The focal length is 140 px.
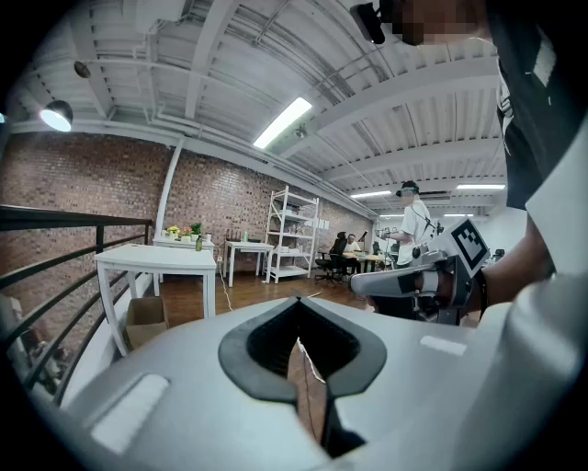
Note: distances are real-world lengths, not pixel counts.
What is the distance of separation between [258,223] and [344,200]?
2.949m

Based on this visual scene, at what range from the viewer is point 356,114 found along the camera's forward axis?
1.239 meters

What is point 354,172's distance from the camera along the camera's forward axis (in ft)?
8.829

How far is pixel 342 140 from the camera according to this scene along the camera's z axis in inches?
81.05

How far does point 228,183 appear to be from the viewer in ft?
7.859

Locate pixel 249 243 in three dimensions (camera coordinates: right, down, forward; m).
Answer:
(-0.817, 0.201, 2.520)

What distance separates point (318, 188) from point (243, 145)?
7.577 feet

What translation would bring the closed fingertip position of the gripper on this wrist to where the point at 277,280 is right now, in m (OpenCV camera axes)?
(-0.311, 0.849, 2.420)

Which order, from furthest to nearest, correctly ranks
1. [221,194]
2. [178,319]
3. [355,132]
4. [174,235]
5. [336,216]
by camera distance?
[336,216] > [221,194] > [355,132] > [174,235] > [178,319]

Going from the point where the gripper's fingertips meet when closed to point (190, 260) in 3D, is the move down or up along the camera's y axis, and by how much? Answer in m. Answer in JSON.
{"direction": "down", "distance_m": 0.132}

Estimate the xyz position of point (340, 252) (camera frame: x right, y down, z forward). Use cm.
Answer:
(95.1, 39.9, 266.9)

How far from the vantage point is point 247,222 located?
2.699 metres

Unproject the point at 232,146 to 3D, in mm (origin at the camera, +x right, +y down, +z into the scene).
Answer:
(-1047, -1500, 2071)

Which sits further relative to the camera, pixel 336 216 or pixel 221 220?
pixel 336 216

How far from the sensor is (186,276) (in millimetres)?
1986

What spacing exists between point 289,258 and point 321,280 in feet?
3.057

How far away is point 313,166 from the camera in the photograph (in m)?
3.196

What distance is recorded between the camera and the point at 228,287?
6.622 ft

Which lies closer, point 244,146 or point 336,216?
point 244,146

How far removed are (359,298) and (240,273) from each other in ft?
7.627

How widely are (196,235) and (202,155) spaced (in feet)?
4.982

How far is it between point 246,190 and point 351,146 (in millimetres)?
2174

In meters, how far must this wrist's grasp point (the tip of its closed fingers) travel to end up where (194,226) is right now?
2.026

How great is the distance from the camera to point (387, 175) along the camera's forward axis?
281.2 cm

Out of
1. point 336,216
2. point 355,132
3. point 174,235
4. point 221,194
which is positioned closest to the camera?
point 174,235

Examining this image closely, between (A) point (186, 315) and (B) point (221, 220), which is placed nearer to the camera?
(A) point (186, 315)

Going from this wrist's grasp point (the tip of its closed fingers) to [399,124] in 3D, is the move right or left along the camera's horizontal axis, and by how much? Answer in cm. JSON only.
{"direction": "right", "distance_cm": 151.0}
